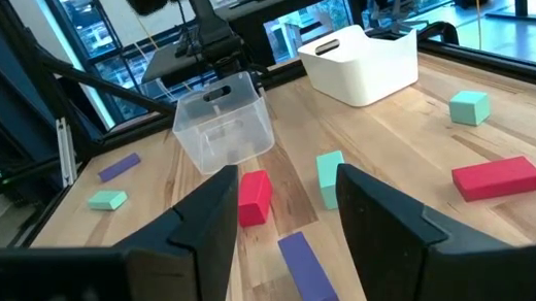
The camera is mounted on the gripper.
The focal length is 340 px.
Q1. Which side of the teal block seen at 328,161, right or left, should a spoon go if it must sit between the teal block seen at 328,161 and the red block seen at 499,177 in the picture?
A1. right

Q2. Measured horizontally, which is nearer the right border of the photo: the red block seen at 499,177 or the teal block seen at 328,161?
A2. the red block

